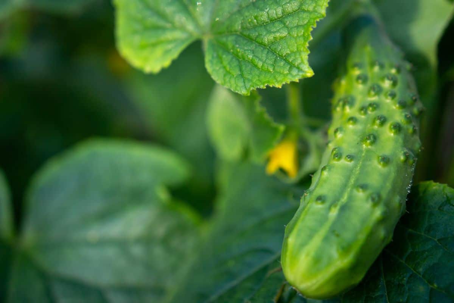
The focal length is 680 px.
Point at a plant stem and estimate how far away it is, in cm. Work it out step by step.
Location: (294, 104)
Endpoints: (292, 82), (297, 128)
Span in pixels = sqrt((297 - 292)^2 + (128 - 82)^2) = 46 px
Physical span: about 2.1 cm
Depth = focal length * physical span / span in pixels = 680 * 2.1 / 46 = 31.0 cm
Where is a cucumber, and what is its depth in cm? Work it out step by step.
Location: (356, 170)
Endpoints: (322, 297), (390, 43)
Span in pixels = sqrt((390 - 322)^2 + (297 - 43)^2) = 263 px
Physical span: about 9.2 cm
Depth = focal length * physical span / span in pixels = 680 * 9.2 / 263 = 23.8 cm
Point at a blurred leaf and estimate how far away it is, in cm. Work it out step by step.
Location: (240, 125)
Endpoints: (210, 99), (268, 150)
Span in pixels = sqrt((268 - 210)^2 + (150 - 99)^2) = 77 px
Physical span: about 3.9 cm
Depth = focal length * physical span / span in pixels = 680 * 3.9 / 77 = 34.4 cm
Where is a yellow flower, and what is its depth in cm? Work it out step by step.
Location: (283, 158)
Endpoints: (271, 174), (291, 140)
Span in pixels = sqrt((291 - 271)^2 + (174 - 140)^2) = 39 px
Physical span: about 1.8 cm
Depth = focal length * physical span / span in pixels = 680 * 1.8 / 39 = 31.4 cm
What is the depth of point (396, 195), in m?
0.235
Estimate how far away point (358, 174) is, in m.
0.238
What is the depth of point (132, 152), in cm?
38.5
